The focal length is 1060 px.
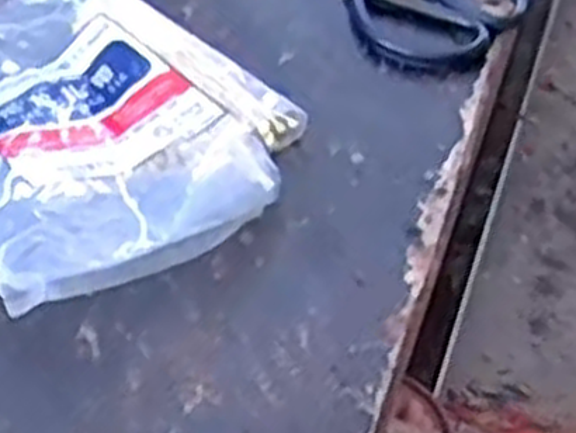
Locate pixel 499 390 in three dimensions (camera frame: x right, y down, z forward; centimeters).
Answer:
(21.5, 17.7, 108.7)

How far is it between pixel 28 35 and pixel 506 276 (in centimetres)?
70.1

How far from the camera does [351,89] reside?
0.591 metres

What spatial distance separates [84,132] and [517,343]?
2.289 ft

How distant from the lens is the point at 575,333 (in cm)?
113.6

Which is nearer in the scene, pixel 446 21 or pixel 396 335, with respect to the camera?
pixel 396 335

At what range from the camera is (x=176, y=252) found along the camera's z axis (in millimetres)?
486

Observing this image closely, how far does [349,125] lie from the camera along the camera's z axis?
57.2cm

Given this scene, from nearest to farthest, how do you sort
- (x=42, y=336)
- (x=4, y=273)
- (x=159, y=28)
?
(x=4, y=273)
(x=42, y=336)
(x=159, y=28)

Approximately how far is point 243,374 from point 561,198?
842 mm

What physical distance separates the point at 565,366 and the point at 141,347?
726 millimetres

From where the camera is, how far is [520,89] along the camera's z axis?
3.803ft

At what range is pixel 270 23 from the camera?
0.634m

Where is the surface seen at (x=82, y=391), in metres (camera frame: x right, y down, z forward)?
(-0.093, 0.079, 0.472)

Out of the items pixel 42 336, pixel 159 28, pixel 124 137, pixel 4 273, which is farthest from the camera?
pixel 159 28

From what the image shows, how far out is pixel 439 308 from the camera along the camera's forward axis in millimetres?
991

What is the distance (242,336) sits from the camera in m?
0.487

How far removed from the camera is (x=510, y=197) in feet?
4.067

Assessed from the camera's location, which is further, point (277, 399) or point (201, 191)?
point (201, 191)

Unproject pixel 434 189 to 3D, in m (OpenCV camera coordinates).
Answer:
(0.073, -0.014, 0.536)

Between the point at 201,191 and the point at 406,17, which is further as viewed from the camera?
the point at 406,17

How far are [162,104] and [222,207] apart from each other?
0.259 feet

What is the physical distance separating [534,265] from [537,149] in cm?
15.6
